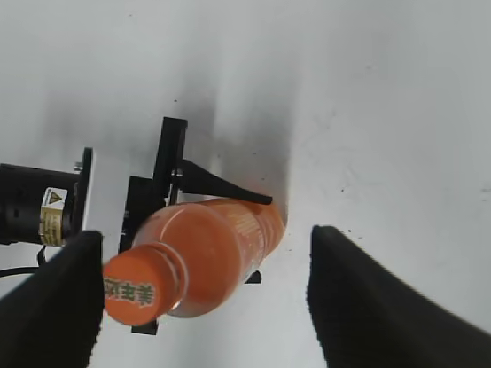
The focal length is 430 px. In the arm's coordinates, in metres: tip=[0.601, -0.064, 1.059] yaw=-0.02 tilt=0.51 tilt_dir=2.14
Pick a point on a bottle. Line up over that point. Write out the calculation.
Bottle: at (218, 241)
Going straight down, the gripper lands at: (293, 197)
Gap right in the image ≈ -0.020 m
Gap up in the image ≈ -0.009 m
Image right, in the arm's axes = (cos(yaw), sin(yaw)) = (cos(-0.02), sin(-0.02)) = (1.000, -0.020)
Image up, in the arm's axes = (-sin(yaw), cos(yaw)) = (0.020, 1.000)
Move = gap right × image right + gap up × image up = -0.020 × (1.000, -0.020) + (-0.009) × (0.020, 1.000) = (-0.020, -0.009) m
New position = tip + move = (0.601, -0.064) + (-0.020, -0.009) = (0.581, -0.073) m
Length of the move = √((-0.020)² + (-0.009)²) = 0.022 m
Lined up already (within 0.02 m)? 0.022 ≥ 0.02, so no
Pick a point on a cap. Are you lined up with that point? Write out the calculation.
Cap: at (136, 288)
Going straight down, the gripper lands at: (293, 197)
Gap right in the image ≈ -0.039 m
Gap up in the image ≈ -0.020 m
Image right, in the arm's axes = (cos(yaw), sin(yaw)) = (cos(-0.02), sin(-0.02)) = (1.000, -0.020)
Image up, in the arm's axes = (-sin(yaw), cos(yaw)) = (0.020, 1.000)
Move = gap right × image right + gap up × image up = -0.039 × (1.000, -0.020) + (-0.020) × (0.020, 1.000) = (-0.039, -0.019) m
New position = tip + move = (0.601, -0.064) + (-0.039, -0.019) = (0.562, -0.083) m
Length of the move = √((-0.039)² + (-0.019)²) = 0.043 m
Lined up (within 0.02 m)? 0.043 ≥ 0.02, so no
